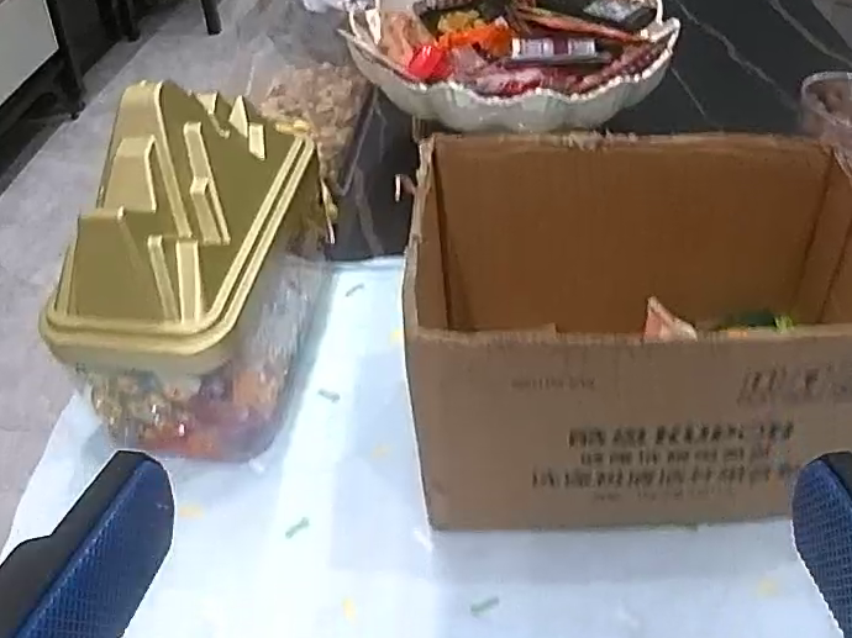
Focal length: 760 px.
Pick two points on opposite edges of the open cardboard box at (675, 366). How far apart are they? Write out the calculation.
True size ≈ 20.8 cm
Edge pixels: (671, 135), (678, 525)
Size in pixels = √((678 − 671)² + (525 − 135)²) = 390 px
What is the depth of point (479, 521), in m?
0.37
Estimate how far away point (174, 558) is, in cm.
36.7
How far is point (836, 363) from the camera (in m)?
0.29
